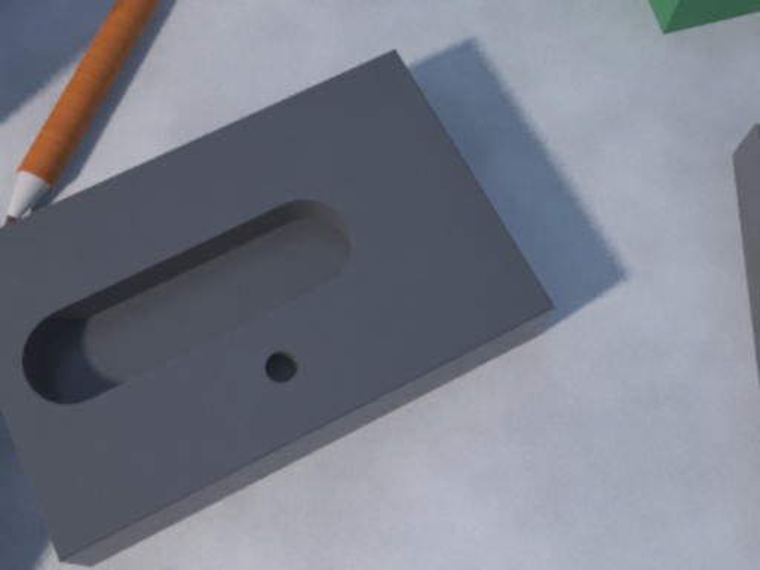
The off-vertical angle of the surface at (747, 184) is 0 deg.
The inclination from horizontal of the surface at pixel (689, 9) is 90 deg.
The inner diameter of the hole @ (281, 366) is 0.008 metres.
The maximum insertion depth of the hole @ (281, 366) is 0.007 metres.
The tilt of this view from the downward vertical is 20 deg.
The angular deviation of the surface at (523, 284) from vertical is 90 deg.
